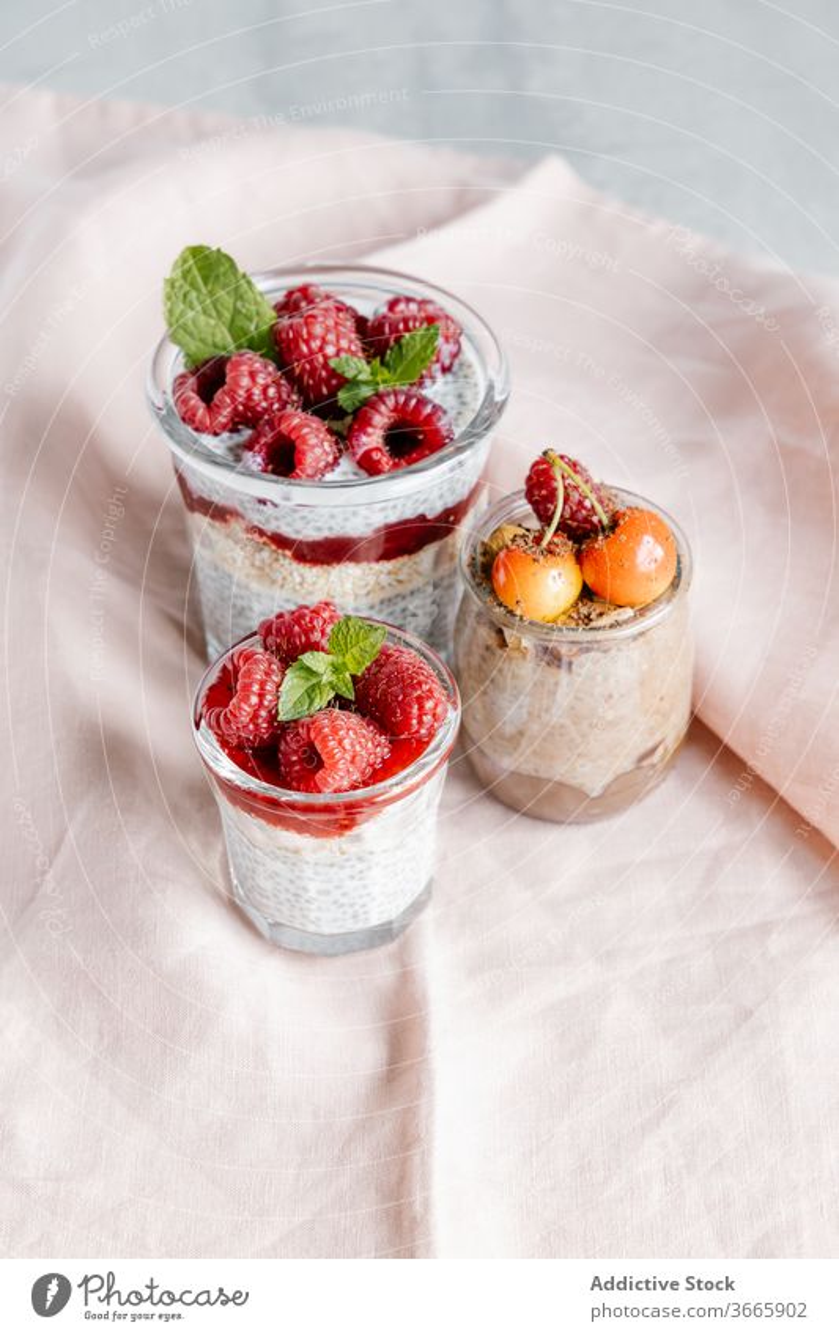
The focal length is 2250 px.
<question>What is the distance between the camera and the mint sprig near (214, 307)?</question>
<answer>about 19.2 inches</answer>
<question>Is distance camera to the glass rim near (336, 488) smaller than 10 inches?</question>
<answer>no</answer>
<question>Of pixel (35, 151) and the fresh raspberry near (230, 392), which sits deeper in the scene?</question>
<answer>pixel (35, 151)</answer>
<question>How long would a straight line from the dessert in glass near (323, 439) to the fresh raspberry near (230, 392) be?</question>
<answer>about 1.0 inches</answer>
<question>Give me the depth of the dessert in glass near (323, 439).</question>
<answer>about 18.3 inches</answer>
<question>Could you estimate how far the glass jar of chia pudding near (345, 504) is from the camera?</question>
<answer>about 18.3 inches</answer>
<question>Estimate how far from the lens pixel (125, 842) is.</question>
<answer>about 18.7 inches</answer>
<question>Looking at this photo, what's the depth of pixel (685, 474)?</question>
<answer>about 20.7 inches</answer>
